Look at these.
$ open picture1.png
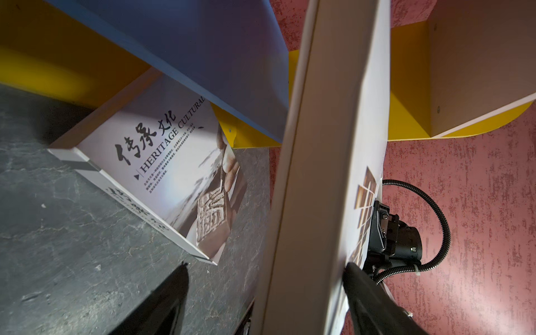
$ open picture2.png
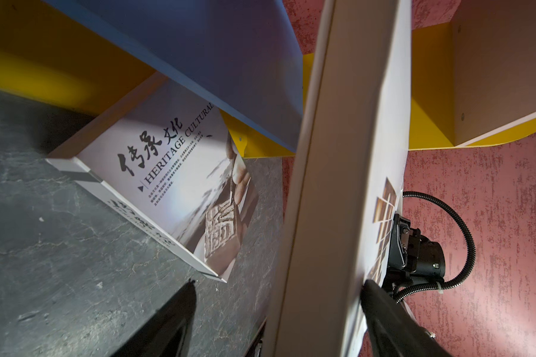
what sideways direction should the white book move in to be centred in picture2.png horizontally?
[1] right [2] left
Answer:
1
